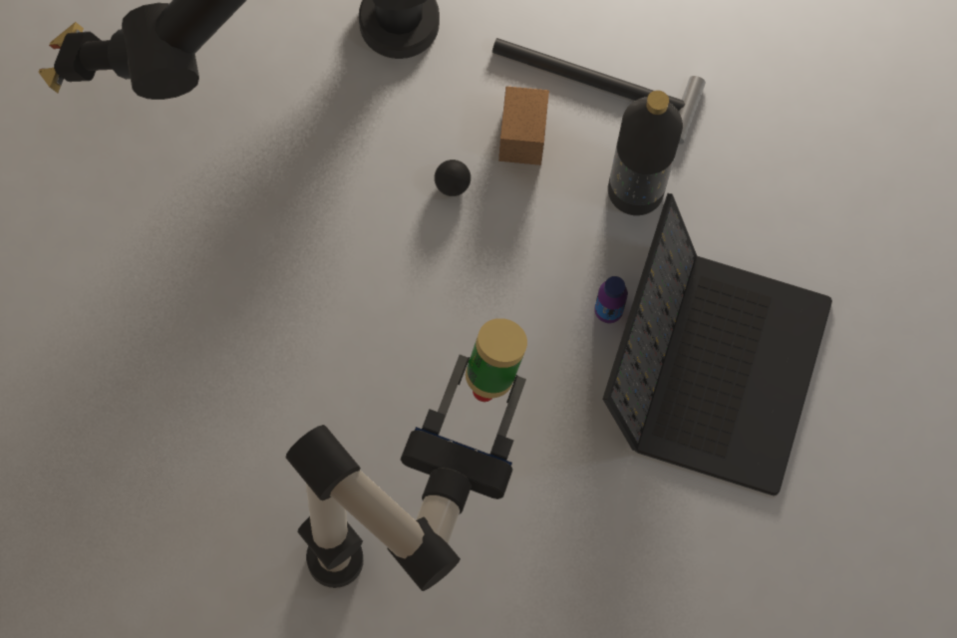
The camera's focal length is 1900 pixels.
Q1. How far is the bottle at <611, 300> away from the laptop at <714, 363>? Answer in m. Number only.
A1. 0.19

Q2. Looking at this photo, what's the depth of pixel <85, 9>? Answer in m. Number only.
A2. 3.02

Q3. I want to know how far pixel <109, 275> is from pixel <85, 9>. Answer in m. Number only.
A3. 0.46

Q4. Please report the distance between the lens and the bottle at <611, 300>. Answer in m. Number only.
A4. 2.79

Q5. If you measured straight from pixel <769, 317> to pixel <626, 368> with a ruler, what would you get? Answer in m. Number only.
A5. 0.31

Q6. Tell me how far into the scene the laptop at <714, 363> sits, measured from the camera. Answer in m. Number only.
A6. 2.83

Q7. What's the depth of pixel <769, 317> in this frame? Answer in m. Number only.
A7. 2.86

